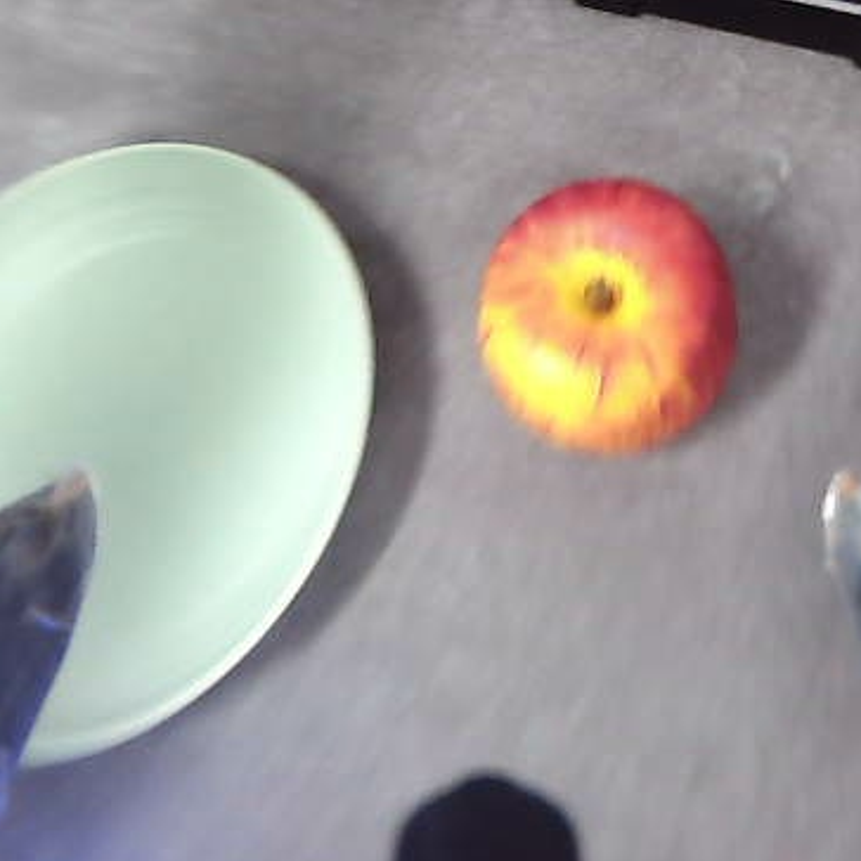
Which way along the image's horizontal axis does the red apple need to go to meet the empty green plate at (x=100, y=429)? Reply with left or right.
left

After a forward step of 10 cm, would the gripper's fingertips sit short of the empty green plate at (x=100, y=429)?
Yes

